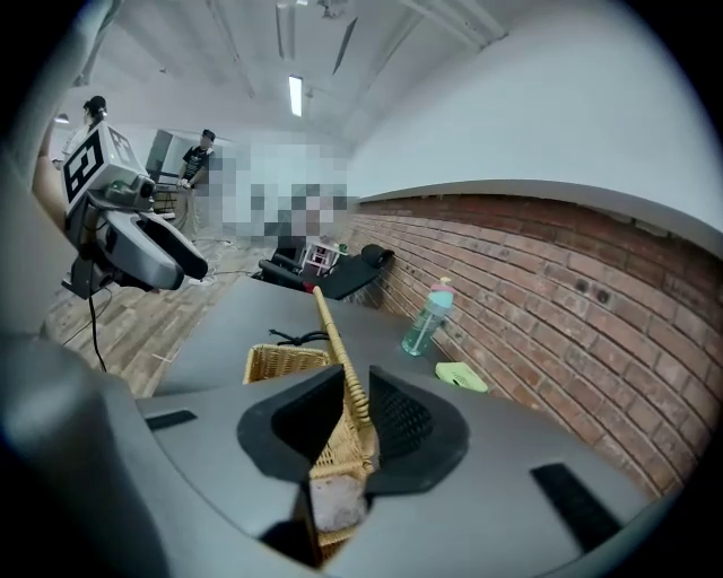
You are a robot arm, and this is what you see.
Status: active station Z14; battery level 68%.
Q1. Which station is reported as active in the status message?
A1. Station Z14

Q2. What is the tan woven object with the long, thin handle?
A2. It is a wicker basket.

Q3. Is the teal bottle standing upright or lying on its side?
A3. Standing upright

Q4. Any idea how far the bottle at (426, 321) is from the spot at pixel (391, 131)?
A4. 2.238 meters

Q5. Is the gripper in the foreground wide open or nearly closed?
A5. The gripper is nearly closed, with only a narrow gap between its fingers.

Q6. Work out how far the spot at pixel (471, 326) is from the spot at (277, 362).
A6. 0.654 meters

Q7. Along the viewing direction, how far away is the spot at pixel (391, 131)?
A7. 1.621 meters

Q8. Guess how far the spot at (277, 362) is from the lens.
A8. 0.251 meters

